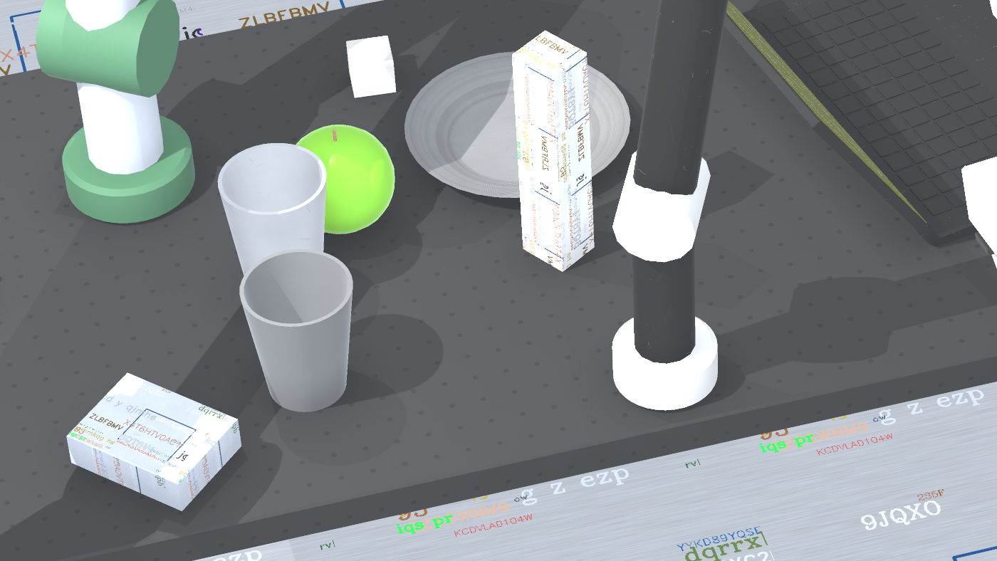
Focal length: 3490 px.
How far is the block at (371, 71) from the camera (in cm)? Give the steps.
Physical size ≈ 4.5 cm
Endpoints: (367, 38), (375, 95)
Apparent size = √((375 − 367)² + (95 − 38)²) = 58 px
Depth = focal length × physical size / apparent size = 3490 × 4.5 / 58 = 270.8 cm
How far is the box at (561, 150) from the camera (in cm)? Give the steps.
Physical size ≈ 5.2 cm
Endpoints: (518, 153), (589, 149)
Apparent size = √((589 − 518)² + (153 − 149)²) = 71 px
Depth = focal length × physical size / apparent size = 3490 × 5.2 / 71 = 255.6 cm
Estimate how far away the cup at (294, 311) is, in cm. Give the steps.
Physical size ≈ 11.4 cm
Endpoints: (288, 408), (298, 249)
Apparent size = √((298 − 288)² + (408 − 249)²) = 159 px
Depth = focal length × physical size / apparent size = 3490 × 11.4 / 159 = 250.2 cm
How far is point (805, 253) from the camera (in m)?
2.60
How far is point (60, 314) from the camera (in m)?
2.59
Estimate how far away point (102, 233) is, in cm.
265.0
